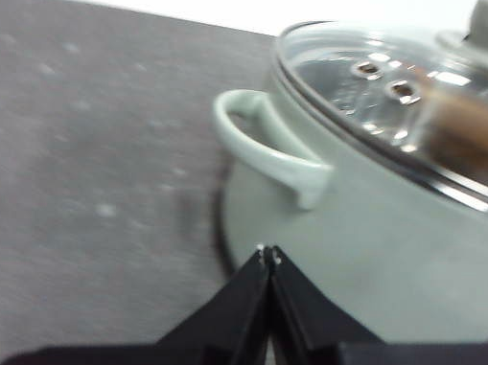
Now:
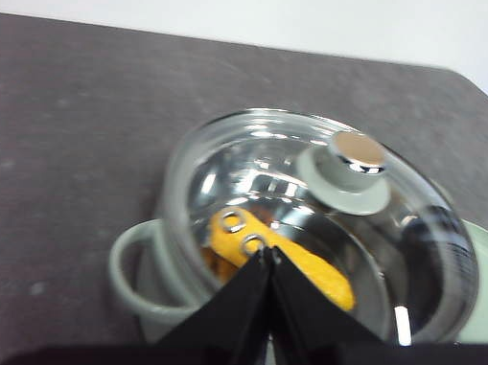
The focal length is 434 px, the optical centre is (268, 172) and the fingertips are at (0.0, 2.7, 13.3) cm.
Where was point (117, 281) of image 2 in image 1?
[226, 127]
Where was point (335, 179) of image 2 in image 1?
out of view
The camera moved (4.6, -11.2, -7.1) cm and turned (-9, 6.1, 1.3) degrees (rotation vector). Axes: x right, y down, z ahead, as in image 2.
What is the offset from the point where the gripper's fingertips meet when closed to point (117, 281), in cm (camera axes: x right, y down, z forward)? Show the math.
Same point in image 1: (226, 127)
Lens distortion: small
Without the rotation = (226, 127) rotated by (9, -6.1, -1.3) degrees = (175, 57)
Disparity in y = 57 − 281 = -224 px
Pixels from centre = 57 − 172 = -115 px
Depth = (focal length × move down − pixels from centre × move ahead) ÷ disparity = (434 × (-11.2) − (-115) × (-7.1)) ÷ (-224) = (-4860.8 − 816.5) ÷ (-224) = -5677.3 ÷ (-224) = 25.3 cm
Right of the camera = (x − centre x) × depth ÷ focal length = (117 − 268) × 25.3 ÷ 434 = -8.8 cm
Down from the camera = (y − centre y) × depth ÷ focal length = (281 − 172) × 25.3 ÷ 434 = 6.4 cm
From the fingertips = (right, down, depth) − fingertips = (-8.8, 6.4, 25.3) − (0.0, 2.7, 13.3) = (-8.8, 3.7, 12.0) cm
If I closed now, would that point be between the fingertips? no
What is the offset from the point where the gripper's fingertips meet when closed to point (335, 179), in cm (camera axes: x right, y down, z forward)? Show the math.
Same point in image 1: out of view, so can't triangulate
Depth by eye ≈ 28.7 cm
Right of the camera = (x − centre x) × depth ÷ focal length = (335 − 268) × 28.7 ÷ 434 = 4.4 cm
Down from the camera = (y − centre y) × depth ÷ focal length = (179 − 172) × 28.7 ÷ 434 = 0.5 cm
From the fingertips = (right, down, depth) − fingertips = (4.4, 0.5, 28.7) − (0.0, 2.7, 13.3) = (4.4, -2.2, 15.4) cm
If I closed now, would that point be between the fingertips? no
